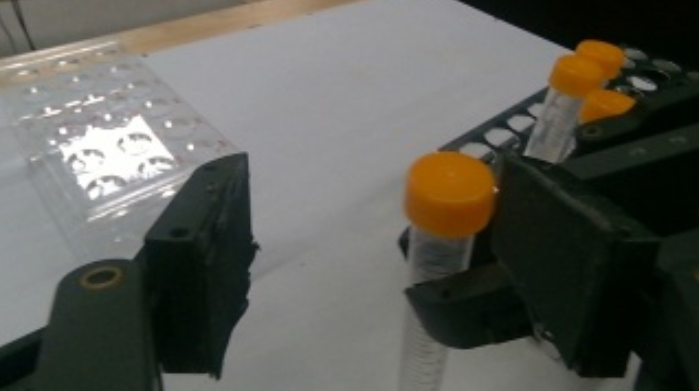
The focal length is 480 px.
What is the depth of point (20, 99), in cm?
25.8
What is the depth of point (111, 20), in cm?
204.2
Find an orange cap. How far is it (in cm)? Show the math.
Location: (449, 179)
Edge pixels: (405, 195), (493, 195)
Size in the image = 493 - 405 = 88 px
Real size ≈ 2.0 cm
Depth = focal length * real size / size in the image = 480 * 2.0 / 88 = 10.9 cm
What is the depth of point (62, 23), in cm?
198.5
